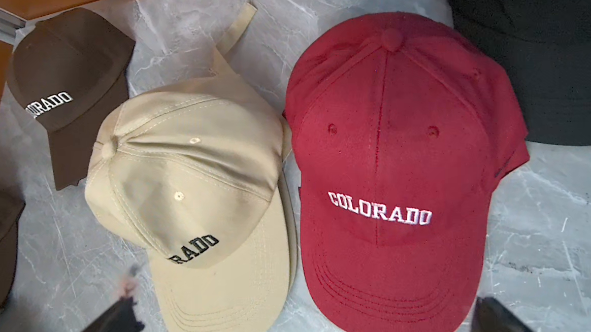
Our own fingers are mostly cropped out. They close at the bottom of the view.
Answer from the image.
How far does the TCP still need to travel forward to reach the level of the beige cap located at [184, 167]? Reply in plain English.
190 millimetres along the approach axis.

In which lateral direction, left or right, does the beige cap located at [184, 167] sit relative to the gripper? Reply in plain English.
From what I can see, left.

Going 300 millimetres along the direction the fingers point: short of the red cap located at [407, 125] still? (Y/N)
N

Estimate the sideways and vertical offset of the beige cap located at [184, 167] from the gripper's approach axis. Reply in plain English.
Shift 107 millimetres to the left and 78 millimetres down.

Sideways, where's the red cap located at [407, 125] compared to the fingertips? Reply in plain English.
67 millimetres to the right, approximately.

